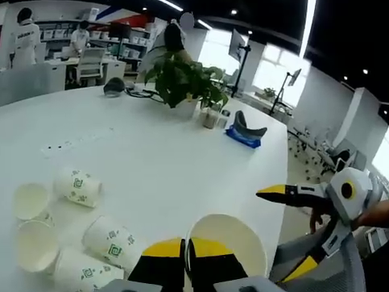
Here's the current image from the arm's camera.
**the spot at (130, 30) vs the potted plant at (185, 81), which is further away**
The spot at (130, 30) is further.

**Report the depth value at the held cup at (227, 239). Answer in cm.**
About 12.2 centimeters from the camera.

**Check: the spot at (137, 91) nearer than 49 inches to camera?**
Yes

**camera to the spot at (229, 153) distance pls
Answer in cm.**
It's roughly 64.8 centimeters from the lens.

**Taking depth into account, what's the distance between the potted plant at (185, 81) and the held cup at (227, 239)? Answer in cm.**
62.6 centimeters or so.

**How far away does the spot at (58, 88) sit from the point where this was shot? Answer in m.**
I'd say 1.842 meters.

